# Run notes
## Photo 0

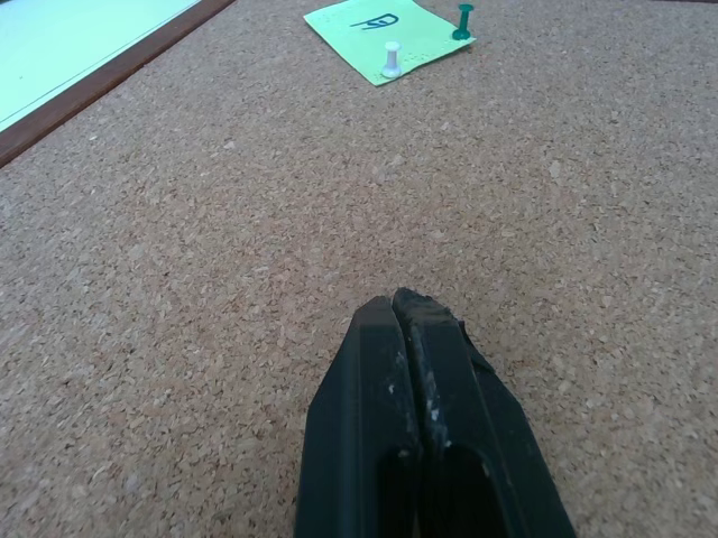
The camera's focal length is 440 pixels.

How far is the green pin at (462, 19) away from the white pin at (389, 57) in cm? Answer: approx. 4.4 cm
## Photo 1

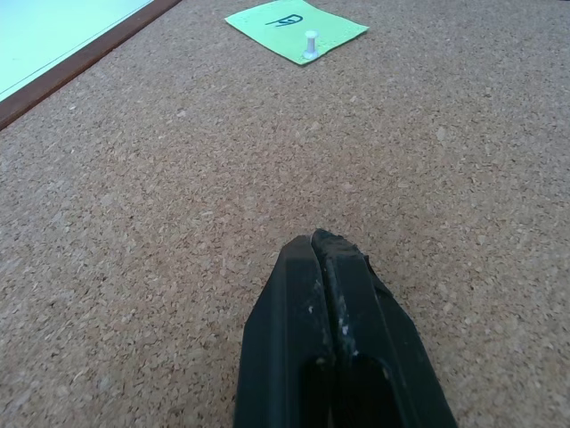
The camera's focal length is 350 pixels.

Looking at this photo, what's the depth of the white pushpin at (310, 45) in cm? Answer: approx. 17.6 cm
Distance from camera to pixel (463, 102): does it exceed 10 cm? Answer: yes
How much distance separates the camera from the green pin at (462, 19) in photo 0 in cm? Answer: approx. 19.2 cm
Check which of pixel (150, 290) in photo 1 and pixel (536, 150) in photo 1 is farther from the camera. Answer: pixel (536, 150) in photo 1
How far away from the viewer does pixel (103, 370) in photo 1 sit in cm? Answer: approx. 9.0 cm
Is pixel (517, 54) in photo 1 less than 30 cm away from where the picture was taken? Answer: yes
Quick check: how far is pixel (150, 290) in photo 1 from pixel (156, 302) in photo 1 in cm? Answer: approx. 0.5 cm
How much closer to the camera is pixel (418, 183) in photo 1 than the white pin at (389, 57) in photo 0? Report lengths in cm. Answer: 5.7 cm
